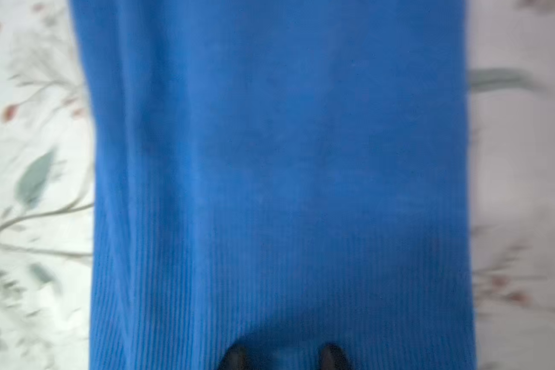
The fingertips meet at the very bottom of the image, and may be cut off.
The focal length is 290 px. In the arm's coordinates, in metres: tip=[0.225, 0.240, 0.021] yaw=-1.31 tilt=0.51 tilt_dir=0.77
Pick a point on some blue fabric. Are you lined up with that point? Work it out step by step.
Blue fabric: pixel (276, 77)
Going straight down, the gripper lands at: (282, 360)
Gap right in the picture ~ -0.002 m
Gap up in the picture ~ 0.089 m
Picture right, in the arm's axes = (cos(yaw), sin(yaw)) = (cos(-1.31), sin(-1.31)) = (0.258, -0.966)
Picture up, in the arm's axes = (-sin(yaw), cos(yaw)) = (0.966, 0.258)
Move = gap right * picture right + gap up * picture up = -0.002 * (0.258, -0.966) + 0.089 * (0.966, 0.258) = (0.085, 0.025) m
Goal = tip + move = (0.225, 0.240) + (0.085, 0.025) = (0.310, 0.265) m
Distance to move = sqrt(0.085**2 + 0.025**2) = 0.089 m
Lined up (within 0.02 m)? 0.089 >= 0.02, so no
